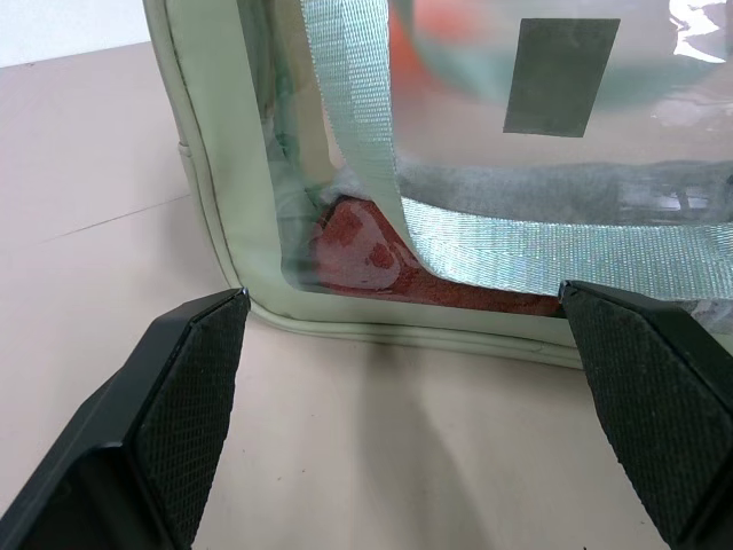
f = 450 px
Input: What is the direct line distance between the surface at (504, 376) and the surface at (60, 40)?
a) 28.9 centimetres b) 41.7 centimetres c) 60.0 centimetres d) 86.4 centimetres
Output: c
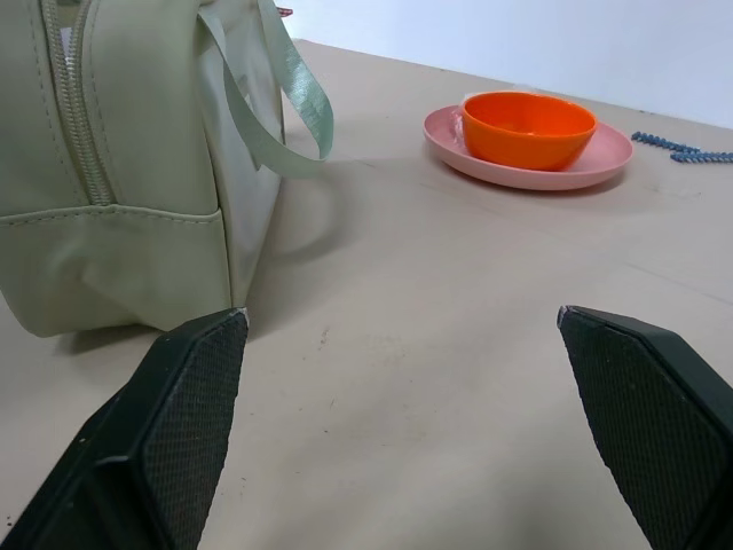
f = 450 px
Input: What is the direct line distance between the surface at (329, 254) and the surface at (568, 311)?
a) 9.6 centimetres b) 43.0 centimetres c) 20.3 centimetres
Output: c
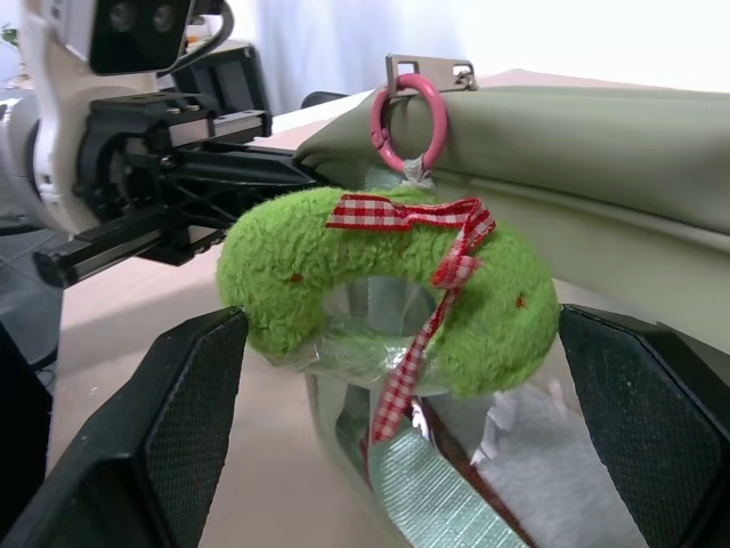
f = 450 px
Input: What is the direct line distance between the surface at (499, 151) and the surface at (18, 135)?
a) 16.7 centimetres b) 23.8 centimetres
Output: a
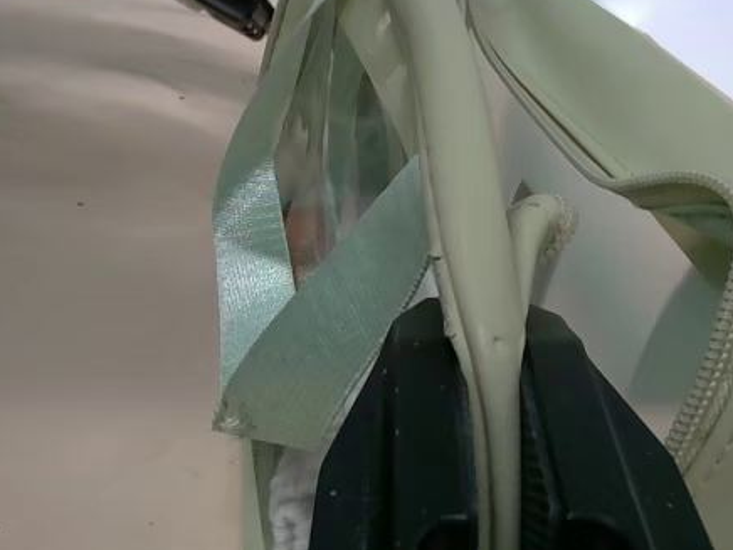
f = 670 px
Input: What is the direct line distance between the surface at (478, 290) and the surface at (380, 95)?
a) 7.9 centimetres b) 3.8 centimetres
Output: a
